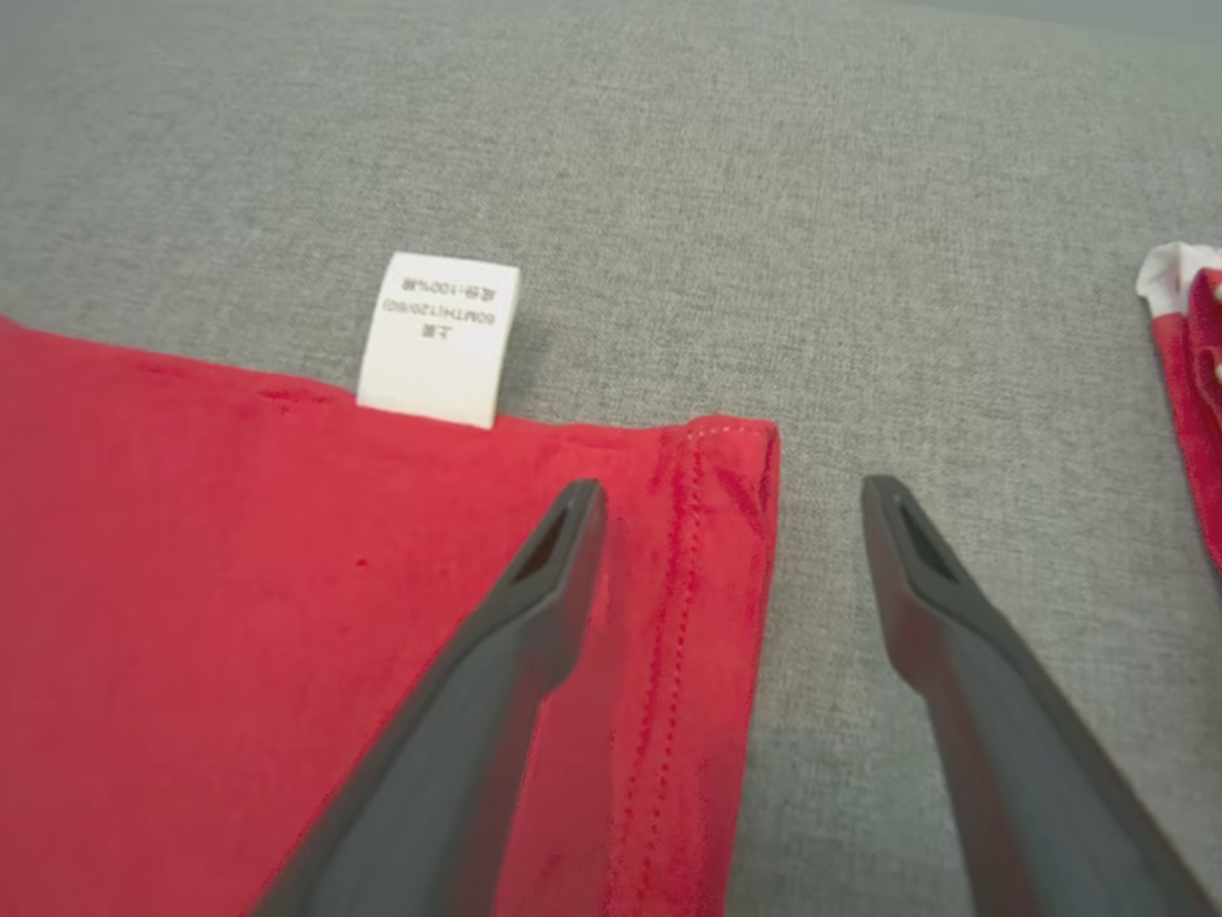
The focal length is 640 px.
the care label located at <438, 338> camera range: 12.5 cm
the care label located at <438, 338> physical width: 2.7 cm
